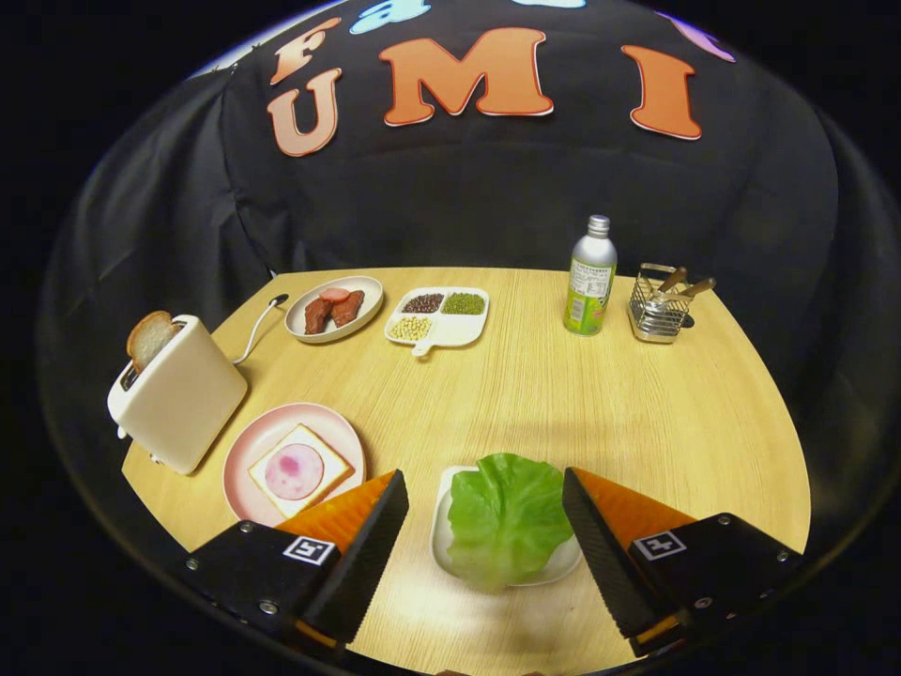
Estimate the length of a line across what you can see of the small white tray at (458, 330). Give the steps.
Actual size ≈ 16.8 cm
Edges: (386, 323), (486, 319)
Size in the image = √((486 - 386)² + (323 - 319)²) = 100 px
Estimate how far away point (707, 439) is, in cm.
28.8
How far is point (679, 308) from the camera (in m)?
0.410
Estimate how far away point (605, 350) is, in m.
0.422
